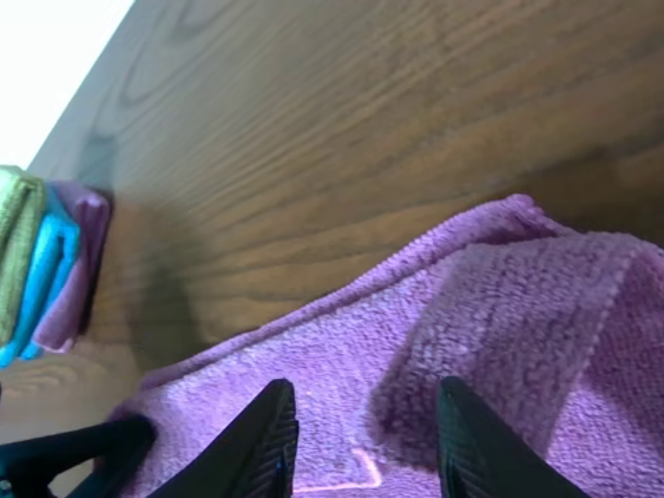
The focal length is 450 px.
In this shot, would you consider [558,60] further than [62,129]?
No

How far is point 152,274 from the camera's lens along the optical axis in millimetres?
333

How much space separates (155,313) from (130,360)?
0.168ft

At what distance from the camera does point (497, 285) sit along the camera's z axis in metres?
0.11

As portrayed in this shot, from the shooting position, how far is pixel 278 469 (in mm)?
81

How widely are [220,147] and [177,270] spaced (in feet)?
0.28

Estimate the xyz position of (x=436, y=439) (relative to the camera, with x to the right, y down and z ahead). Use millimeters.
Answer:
(23, 41, 96)

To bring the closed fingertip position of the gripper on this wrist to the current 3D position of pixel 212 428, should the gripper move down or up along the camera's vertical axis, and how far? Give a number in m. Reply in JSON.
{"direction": "down", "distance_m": 0.055}

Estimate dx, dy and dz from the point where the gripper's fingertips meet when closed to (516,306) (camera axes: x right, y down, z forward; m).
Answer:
(0.038, -0.021, 0.009)

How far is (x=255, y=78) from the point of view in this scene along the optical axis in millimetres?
262

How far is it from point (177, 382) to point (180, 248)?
9.4 cm

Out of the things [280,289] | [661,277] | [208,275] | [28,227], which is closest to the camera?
[661,277]

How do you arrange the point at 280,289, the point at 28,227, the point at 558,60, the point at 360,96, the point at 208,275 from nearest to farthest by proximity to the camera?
the point at 558,60 → the point at 360,96 → the point at 280,289 → the point at 208,275 → the point at 28,227

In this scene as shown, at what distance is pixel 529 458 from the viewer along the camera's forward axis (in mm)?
60

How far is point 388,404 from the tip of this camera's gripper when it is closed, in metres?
0.01

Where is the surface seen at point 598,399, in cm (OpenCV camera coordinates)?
(6.6, 3.7, 10.7)

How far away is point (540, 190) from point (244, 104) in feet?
0.62

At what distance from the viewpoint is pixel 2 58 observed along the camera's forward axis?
54.8cm

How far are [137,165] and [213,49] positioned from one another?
0.419ft

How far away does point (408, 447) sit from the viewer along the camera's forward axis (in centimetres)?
9.8

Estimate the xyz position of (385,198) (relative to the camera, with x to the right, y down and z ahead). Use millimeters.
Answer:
(22, -20, 178)

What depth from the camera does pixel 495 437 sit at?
2.58 inches

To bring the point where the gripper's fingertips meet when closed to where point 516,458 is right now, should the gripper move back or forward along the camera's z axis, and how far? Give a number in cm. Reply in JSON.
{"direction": "back", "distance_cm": 3.5}

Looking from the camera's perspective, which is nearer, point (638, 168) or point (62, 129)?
point (638, 168)

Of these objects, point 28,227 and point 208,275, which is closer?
point 208,275

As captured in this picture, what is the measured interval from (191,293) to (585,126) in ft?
0.77

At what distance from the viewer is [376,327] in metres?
0.16
